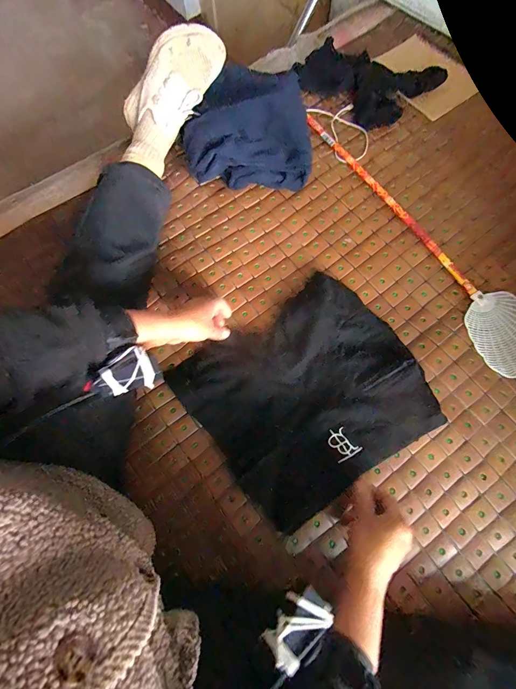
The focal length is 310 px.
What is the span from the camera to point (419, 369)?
0.472 m

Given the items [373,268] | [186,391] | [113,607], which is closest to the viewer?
[113,607]

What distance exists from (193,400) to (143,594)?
0.951 feet

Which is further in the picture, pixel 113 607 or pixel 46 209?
pixel 46 209

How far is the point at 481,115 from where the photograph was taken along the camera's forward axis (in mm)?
635

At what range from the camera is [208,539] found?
0.436 metres

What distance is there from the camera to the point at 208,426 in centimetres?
48.2

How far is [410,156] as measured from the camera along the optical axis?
24.45 inches

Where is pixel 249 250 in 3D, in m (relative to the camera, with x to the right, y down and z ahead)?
(-0.016, -0.173, 0.580)

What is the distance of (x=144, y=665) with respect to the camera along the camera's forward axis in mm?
198

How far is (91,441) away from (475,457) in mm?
565

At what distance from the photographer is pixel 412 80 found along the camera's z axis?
0.662m

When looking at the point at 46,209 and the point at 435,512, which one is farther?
the point at 46,209

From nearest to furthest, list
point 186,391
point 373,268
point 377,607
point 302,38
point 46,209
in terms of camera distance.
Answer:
point 377,607, point 186,391, point 373,268, point 46,209, point 302,38

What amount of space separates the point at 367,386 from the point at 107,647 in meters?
0.403

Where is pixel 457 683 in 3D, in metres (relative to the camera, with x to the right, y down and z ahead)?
(0.207, 0.351, 0.326)

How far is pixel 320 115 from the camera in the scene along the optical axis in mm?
669

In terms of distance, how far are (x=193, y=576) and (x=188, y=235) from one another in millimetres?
543

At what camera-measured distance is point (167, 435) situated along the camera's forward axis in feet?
1.592

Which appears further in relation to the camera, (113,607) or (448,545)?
(448,545)

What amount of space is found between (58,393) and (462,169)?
2.498 ft

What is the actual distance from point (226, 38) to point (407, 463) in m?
1.900

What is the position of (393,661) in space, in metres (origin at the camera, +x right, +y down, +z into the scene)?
(0.152, 0.354, 0.352)
